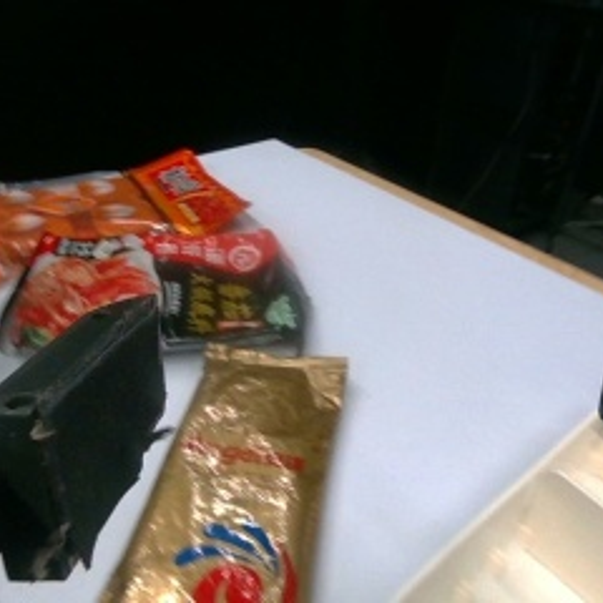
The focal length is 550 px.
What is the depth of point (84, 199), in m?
0.54
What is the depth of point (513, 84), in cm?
149.0
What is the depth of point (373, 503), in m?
0.30
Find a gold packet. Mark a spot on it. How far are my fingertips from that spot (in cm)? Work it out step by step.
Where the fingertips would meet: at (371, 332), depth ≈ 11.2 cm
Gold packet: at (234, 501), depth ≈ 26.9 cm
Ahead = object depth - fingertip depth = 26.9 - 11.2 = 15.7 cm
Right of the fingertips ≈ -5.5 cm
Down from the fingertips ≈ 9.2 cm
Straight-line distance = sqrt(ahead^2 + right^2 + down^2) = sqrt(15.7^2 + (-5.5)^2 + 9.2^2) = 19.0 cm
